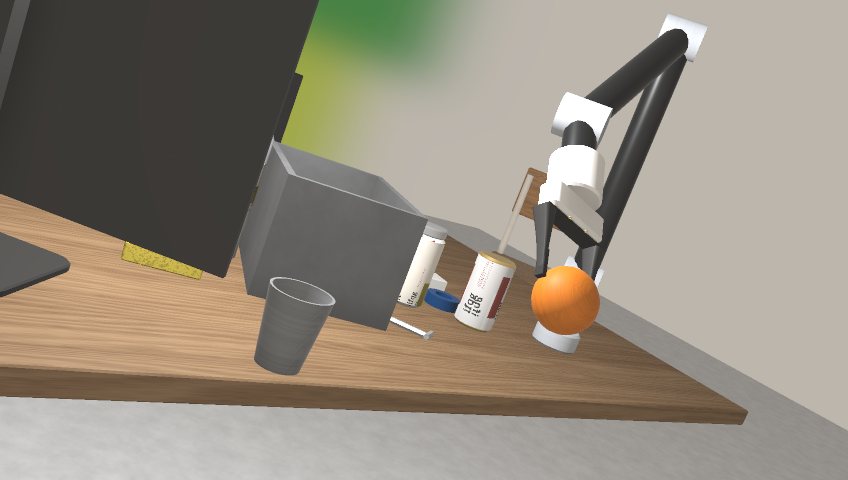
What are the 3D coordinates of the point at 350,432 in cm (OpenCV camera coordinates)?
(-21.2, 55.4, 227.2)

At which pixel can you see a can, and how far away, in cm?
(485, 291), 127.5 cm

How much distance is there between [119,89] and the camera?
2.559ft

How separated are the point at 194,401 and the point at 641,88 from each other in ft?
2.50

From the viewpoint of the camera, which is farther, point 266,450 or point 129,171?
point 266,450

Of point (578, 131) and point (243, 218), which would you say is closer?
point (243, 218)

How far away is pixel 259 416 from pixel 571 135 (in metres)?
1.43

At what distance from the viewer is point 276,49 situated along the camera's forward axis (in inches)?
30.12

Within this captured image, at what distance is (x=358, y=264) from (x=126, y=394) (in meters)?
0.41

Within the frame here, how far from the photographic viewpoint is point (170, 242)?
80.1 centimetres

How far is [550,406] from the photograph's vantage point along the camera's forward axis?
109.4cm

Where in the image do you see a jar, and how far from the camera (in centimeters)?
(423,266), 125.9 centimeters

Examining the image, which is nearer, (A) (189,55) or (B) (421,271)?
(A) (189,55)

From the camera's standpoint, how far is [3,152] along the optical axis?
0.80 m

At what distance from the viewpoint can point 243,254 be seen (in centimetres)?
118.2

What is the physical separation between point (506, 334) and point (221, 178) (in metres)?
0.69

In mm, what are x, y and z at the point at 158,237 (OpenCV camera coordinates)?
(-269, -3, 801)

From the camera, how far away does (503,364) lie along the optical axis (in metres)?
1.16

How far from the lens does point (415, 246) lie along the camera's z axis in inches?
42.77
